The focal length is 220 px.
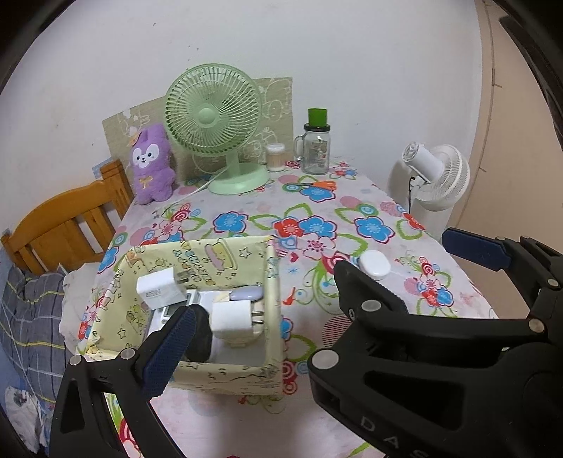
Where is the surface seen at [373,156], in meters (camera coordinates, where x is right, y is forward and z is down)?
(0.352, 0.746, -0.353)

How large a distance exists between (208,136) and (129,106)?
0.348 meters

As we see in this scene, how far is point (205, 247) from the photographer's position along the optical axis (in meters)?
0.243

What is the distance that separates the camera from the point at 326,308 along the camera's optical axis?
0.913ft

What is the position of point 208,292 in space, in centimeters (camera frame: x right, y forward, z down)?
(-10.5, 28.6, 6.5)

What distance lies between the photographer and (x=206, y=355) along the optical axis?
22.0 centimetres

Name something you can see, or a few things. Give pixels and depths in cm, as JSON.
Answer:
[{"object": "box", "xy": [271, 317], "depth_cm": 16.9}]

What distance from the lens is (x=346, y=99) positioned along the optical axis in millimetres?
577

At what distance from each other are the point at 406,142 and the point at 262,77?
629 mm

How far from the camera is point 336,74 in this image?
1.674 feet

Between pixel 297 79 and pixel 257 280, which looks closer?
pixel 257 280

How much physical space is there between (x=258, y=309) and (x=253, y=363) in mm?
65

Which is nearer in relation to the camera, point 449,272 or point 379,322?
point 379,322

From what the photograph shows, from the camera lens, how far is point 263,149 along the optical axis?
0.639 m

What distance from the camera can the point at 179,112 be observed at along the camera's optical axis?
0.342 metres

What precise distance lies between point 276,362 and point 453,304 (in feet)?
0.976

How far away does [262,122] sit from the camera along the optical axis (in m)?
0.577
